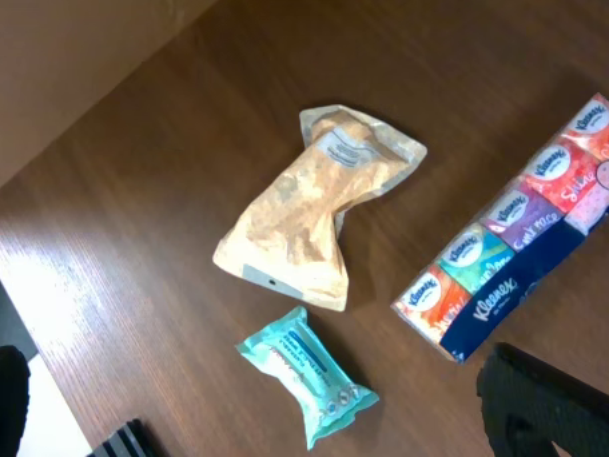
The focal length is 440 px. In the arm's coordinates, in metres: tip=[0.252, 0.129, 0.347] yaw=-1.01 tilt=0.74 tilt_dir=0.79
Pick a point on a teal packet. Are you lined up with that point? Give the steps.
Teal packet: pixel (283, 349)
Spot straight below the gripper: (341, 342)
Offset right in the image: about -0.051 m
Offset up in the image: about -0.006 m
Image right, in the arm's axes = (cos(yaw), sin(yaw)) = (cos(-1.01), sin(-1.01)) = (0.532, -0.847)
Image up, in the arm's axes = (-sin(yaw), cos(yaw)) = (0.847, 0.532)
Move = offset right * image right + offset up * image up = -0.051 * (0.532, -0.847) + (-0.006) * (0.847, 0.532) = (-0.032, 0.040) m
New position = tip + move = (0.252, 0.129) + (-0.032, 0.040) = (0.220, 0.169) m
Length of the move = sqrt((-0.032)^2 + 0.040^2) = 0.051 m
Lined up (within 0.02 m)? 0.051 >= 0.02, so no
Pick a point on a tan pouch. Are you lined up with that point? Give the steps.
Tan pouch: pixel (277, 250)
Spot straight below the gripper: (341, 342)
Offset right in the image: about -0.061 m
Offset up in the image: about 0.091 m
Image right, in the arm's axes = (cos(yaw), sin(yaw)) = (cos(-1.01), sin(-1.01)) = (0.532, -0.847)
Image up, in the arm's axes = (-sin(yaw), cos(yaw)) = (0.847, 0.532)
Move = offset right * image right + offset up * image up = -0.061 * (0.532, -0.847) + 0.091 * (0.847, 0.532) = (0.045, 0.100) m
New position = tip + move = (0.252, 0.129) + (0.045, 0.100) = (0.297, 0.229) m
Length of the move = sqrt(0.045^2 + 0.100^2) = 0.110 m
Lined up (within 0.02 m)? 0.110 >= 0.02, so no
